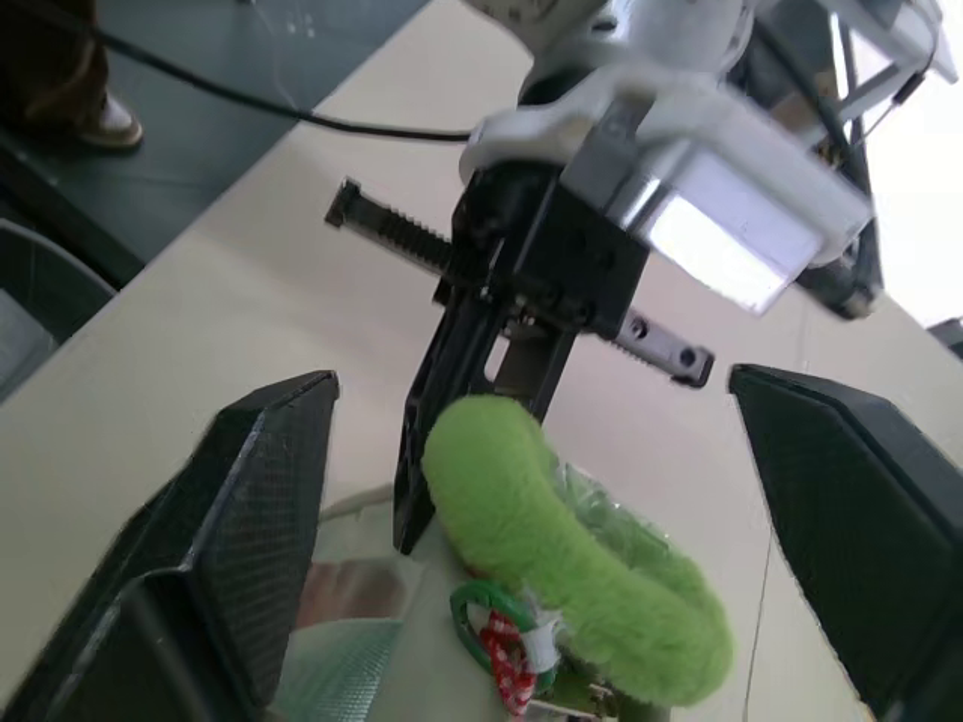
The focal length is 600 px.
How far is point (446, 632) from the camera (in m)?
0.119
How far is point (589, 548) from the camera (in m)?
0.116
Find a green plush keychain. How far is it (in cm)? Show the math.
Position in the image: (643, 617)
Opposite edges: (434, 430), (717, 686)
Apparent size = sqrt((717 - 434)^2 + (686 - 430)^2) = 382 px
Physical size: about 7.5 cm
Distance from the camera = focal length * physical size / apparent size = 600 * 7.5 / 382 = 11.8 cm
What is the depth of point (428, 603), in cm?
12.5
